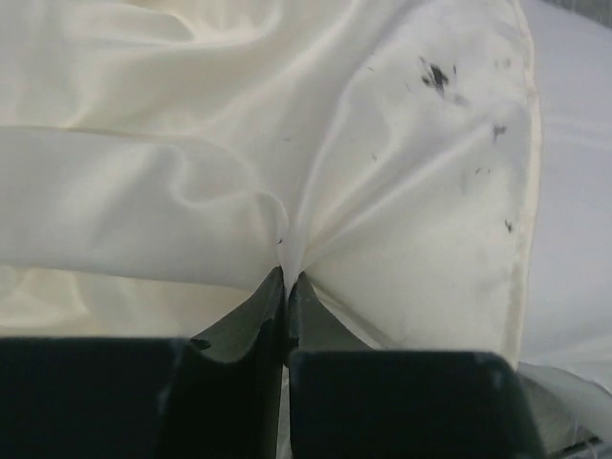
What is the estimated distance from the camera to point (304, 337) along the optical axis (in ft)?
0.267

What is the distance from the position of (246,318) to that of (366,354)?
64mm

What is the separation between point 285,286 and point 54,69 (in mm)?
190

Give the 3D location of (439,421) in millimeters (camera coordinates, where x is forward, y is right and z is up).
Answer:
(30, 11, -15)

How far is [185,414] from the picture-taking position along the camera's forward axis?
3.6cm

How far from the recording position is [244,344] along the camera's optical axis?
0.075 meters

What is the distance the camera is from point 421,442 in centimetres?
2.9

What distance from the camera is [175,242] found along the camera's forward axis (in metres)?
0.187

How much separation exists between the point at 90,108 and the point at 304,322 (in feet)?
0.613

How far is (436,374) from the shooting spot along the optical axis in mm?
32

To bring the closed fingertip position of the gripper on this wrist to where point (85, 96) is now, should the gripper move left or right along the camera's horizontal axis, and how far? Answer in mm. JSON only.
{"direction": "left", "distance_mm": 115}

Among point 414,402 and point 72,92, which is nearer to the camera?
point 414,402

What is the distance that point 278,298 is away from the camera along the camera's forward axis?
4.30 inches

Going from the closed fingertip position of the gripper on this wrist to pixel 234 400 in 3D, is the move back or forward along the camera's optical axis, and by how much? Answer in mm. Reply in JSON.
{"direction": "back", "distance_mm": 97}

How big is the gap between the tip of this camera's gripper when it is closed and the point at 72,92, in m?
0.164

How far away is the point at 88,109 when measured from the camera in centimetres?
20.4

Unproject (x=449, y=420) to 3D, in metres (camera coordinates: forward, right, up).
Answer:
(0.030, 0.012, -0.015)

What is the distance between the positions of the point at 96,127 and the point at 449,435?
227 millimetres

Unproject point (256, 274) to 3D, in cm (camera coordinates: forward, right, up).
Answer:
(19.3, -2.5, -2.2)

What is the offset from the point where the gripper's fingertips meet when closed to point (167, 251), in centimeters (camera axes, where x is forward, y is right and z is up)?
(3.8, -6.3, 0.8)

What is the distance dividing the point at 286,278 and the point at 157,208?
0.306ft

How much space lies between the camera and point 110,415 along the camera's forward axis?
0.030 meters

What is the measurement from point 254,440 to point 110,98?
0.203m

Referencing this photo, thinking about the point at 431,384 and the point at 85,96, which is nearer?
the point at 431,384

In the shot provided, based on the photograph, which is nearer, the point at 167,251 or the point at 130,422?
the point at 130,422
